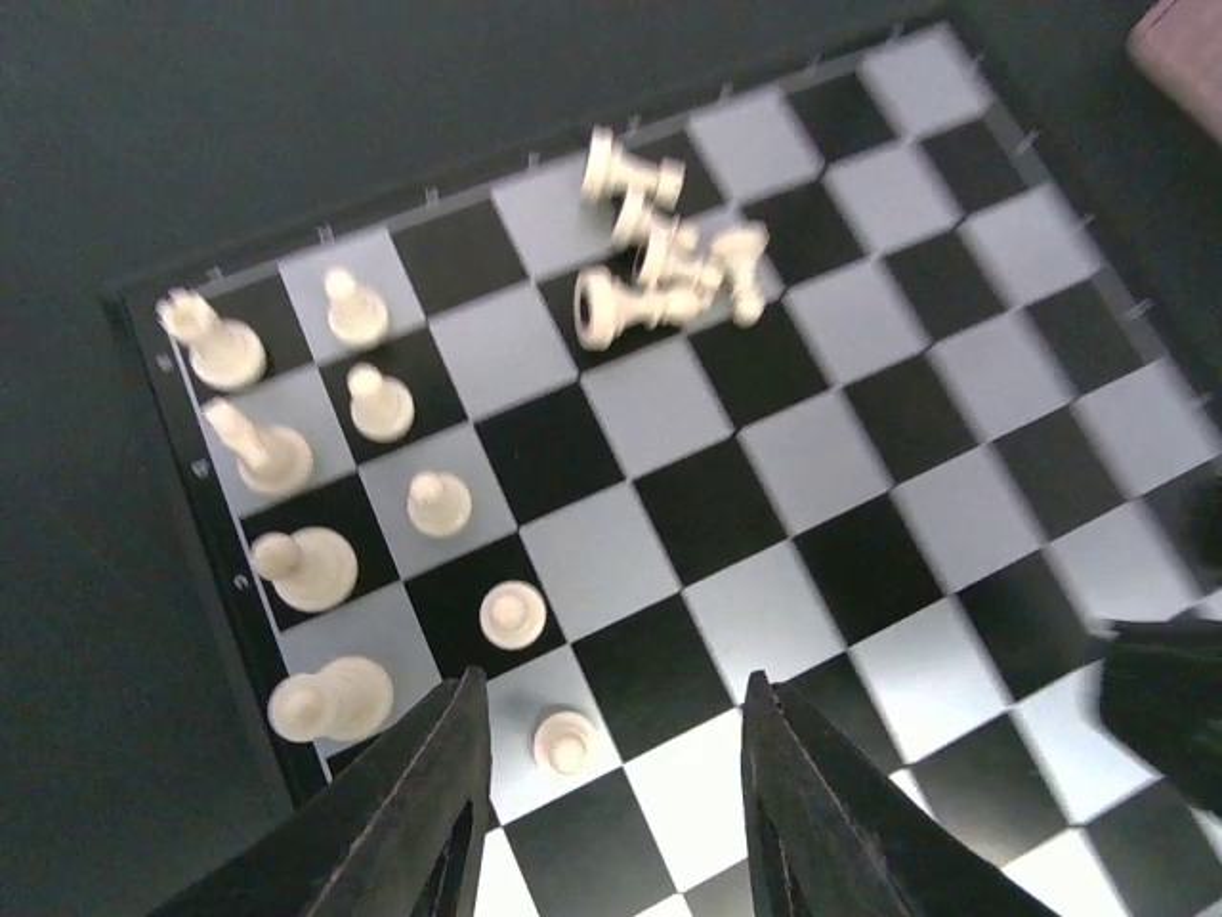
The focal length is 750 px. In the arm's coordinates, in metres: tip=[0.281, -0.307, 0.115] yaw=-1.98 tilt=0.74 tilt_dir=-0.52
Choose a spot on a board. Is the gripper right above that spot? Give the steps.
Board: at (884, 497)
Where the gripper would land: (583, 705)
Offset right in the picture ≈ 0.080 m
Offset up in the picture ≈ 0.054 m
Picture right, in the arm's axes = (cos(yaw), sin(yaw)) = (cos(-1.98), sin(-1.98)) = (-0.398, -0.917)
Picture up, in the arm's axes = (-sin(yaw), cos(yaw)) = (0.917, -0.398)
Move = offset right × picture right + offset up × picture up = 0.080 × (-0.398, -0.917) + 0.054 × (0.917, -0.398) = (0.018, -0.095) m
Goal = tip + move = (0.281, -0.307) + (0.018, -0.095) = (0.299, -0.402) m
Length of the move = √(0.018² + (-0.095)²) = 0.097 m
Lined up (within 0.02 m)? 0.097 ≥ 0.02, so no
